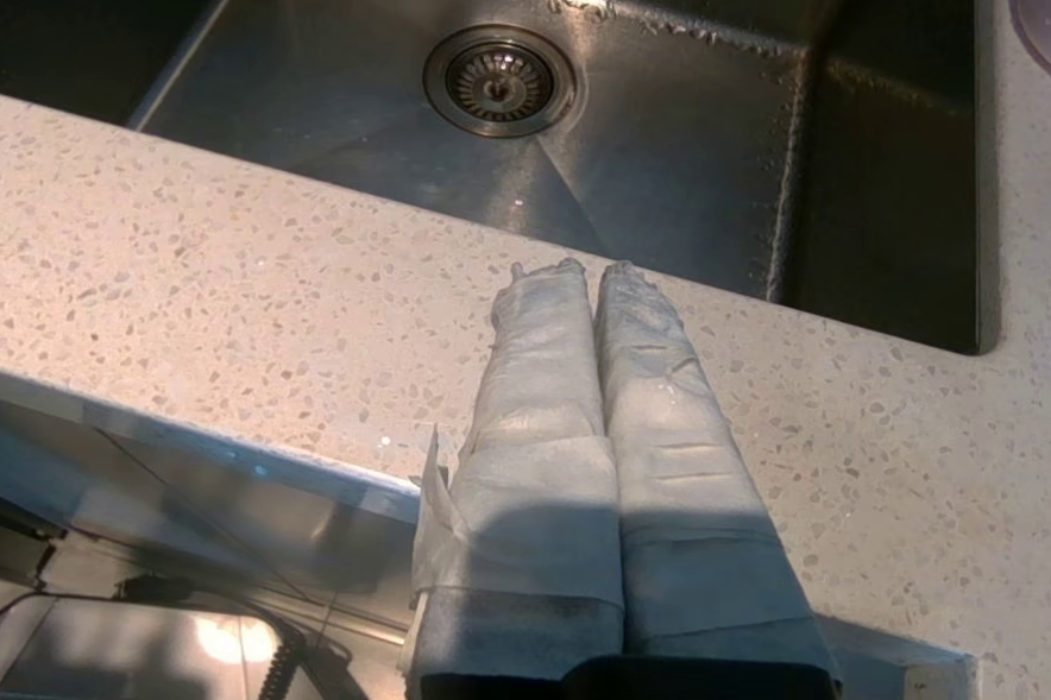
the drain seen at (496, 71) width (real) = 0.117 meters
